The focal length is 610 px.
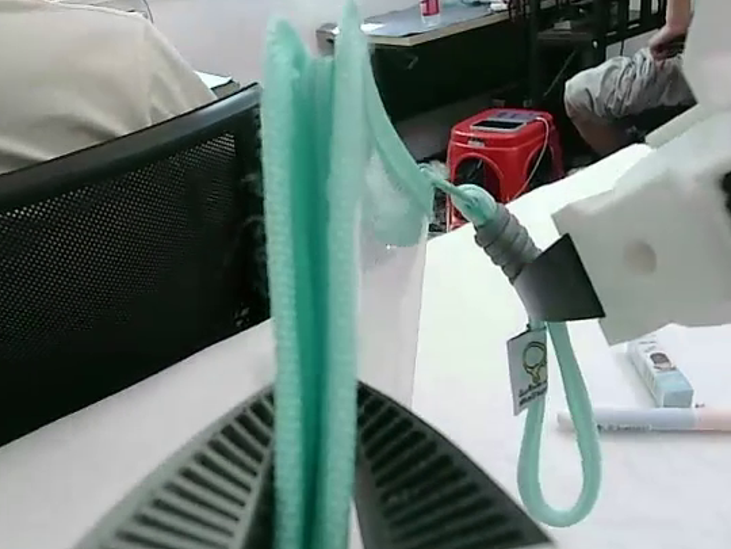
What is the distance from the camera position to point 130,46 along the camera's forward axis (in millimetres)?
519

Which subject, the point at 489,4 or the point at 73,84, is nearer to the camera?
the point at 73,84

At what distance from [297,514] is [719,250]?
0.100m

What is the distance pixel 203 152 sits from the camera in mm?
538

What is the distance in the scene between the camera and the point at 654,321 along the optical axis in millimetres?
151

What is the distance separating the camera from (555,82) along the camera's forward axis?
7.751 ft

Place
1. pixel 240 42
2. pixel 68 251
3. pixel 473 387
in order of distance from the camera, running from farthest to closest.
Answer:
pixel 240 42 > pixel 68 251 > pixel 473 387

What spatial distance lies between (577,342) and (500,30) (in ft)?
7.494

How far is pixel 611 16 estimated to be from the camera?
208.8 centimetres

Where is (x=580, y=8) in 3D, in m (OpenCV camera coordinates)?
(0.791, -0.979, 2.266)

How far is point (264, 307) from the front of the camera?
74.3cm

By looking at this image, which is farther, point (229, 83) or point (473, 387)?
point (229, 83)

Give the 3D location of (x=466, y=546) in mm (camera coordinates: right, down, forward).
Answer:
(14, 37, 84)

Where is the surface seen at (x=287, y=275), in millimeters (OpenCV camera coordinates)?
(-13, 0, 105)

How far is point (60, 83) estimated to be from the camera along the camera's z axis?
0.485 m

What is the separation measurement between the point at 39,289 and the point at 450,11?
7.098 ft

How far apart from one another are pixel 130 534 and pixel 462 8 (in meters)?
2.509

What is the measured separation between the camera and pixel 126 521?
8.4 cm

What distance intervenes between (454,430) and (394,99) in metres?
2.112

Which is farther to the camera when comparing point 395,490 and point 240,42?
point 240,42

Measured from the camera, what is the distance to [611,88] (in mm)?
1914

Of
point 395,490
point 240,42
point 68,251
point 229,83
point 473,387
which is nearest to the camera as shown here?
point 395,490

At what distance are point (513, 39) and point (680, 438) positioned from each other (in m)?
2.423
